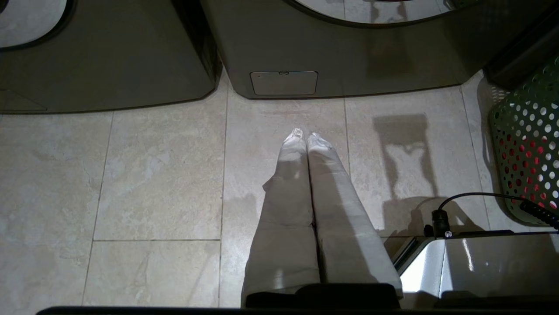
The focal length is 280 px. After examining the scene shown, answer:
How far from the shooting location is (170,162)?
0.780 metres

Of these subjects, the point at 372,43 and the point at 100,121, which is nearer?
the point at 372,43

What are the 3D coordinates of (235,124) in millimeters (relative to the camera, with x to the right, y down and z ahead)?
(-125, -102, 809)

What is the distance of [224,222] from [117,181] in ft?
1.048

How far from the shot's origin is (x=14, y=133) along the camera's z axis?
0.821 m

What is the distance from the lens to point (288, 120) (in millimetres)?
808

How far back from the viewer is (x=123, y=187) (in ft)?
2.510

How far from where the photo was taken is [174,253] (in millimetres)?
713

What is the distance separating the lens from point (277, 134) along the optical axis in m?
0.798

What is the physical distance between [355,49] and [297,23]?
0.497 feet

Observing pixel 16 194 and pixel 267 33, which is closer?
pixel 267 33

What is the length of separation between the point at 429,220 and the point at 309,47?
1.690ft

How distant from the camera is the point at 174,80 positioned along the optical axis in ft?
2.329

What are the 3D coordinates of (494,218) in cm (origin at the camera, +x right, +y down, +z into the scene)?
(54.3, 14.5, 71.0)

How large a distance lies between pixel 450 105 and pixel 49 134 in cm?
115.5

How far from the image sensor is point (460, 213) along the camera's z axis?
71.7 centimetres

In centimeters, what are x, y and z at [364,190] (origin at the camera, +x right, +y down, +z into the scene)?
(22.2, 7.9, 74.4)

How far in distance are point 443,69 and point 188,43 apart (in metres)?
0.619

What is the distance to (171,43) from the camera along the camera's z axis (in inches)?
23.18

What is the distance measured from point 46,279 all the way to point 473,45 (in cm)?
116.2
